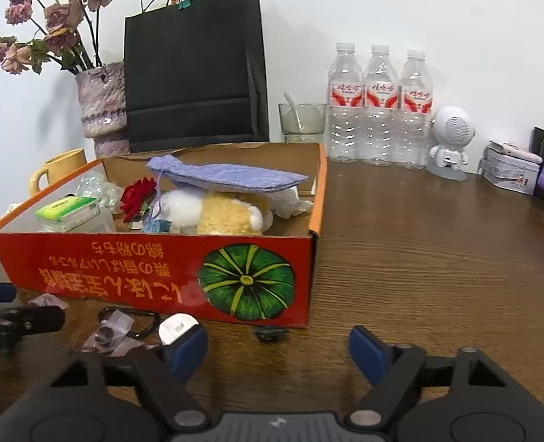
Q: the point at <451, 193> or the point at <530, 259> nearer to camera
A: The point at <530, 259>
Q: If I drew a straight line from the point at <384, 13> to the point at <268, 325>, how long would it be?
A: Around 56.0 centimeters
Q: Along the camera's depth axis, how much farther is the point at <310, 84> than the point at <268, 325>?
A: Around 34.6 centimeters
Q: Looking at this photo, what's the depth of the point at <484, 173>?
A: Around 49.7 centimeters
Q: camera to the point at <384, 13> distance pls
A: Around 42.9 centimeters
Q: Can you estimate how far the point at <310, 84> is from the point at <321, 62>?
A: Around 5.1 centimeters
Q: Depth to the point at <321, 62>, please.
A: Around 50.6 centimeters
